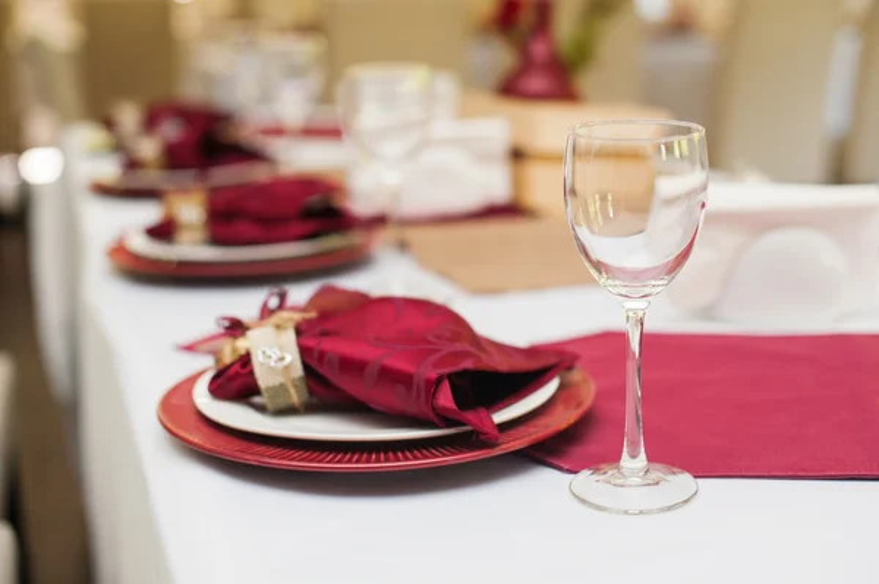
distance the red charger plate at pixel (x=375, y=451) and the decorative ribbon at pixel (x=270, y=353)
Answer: 0.11 m
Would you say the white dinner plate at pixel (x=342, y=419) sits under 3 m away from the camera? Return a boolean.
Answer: true
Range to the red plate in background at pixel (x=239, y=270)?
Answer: 1.74 m
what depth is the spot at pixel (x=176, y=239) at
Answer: 1.84 m
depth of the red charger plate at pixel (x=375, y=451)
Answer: 1.16 m
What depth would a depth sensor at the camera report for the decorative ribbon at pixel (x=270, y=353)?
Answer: 1.22 m
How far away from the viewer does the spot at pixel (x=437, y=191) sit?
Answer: 2.18 m
